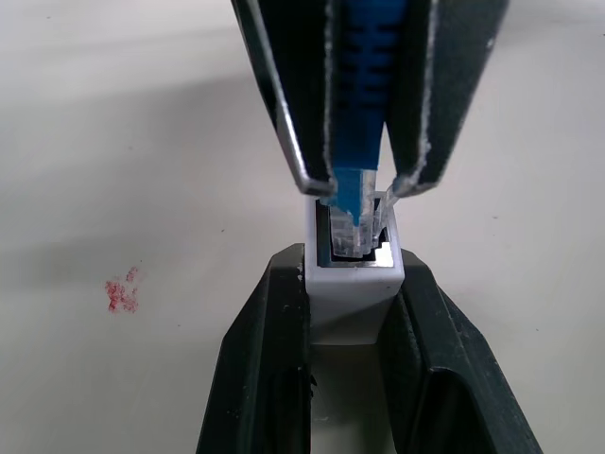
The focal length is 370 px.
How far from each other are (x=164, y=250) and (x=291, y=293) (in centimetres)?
5.6

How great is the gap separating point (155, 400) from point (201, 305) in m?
0.025

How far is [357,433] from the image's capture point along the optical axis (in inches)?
3.17

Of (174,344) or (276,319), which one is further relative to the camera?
(174,344)

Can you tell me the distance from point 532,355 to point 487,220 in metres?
0.039

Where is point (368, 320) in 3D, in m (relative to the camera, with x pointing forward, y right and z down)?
(0.079, 0.014, 0.019)

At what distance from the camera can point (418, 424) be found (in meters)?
0.064

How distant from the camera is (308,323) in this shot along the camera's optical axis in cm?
6.6

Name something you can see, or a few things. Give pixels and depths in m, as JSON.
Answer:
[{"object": "white coupler", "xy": [352, 292], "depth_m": 0.071}]

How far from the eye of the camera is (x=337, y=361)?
0.087 meters

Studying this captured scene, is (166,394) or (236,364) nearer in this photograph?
(236,364)

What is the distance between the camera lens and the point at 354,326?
0.081 meters

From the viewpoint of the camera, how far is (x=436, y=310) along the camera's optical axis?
6.8 cm

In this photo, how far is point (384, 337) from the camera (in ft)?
0.258

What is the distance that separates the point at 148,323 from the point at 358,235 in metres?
0.064

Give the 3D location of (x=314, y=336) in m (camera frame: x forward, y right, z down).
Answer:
(0.084, 0.003, 0.024)

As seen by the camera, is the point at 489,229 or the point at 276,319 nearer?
the point at 276,319

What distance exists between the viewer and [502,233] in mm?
109
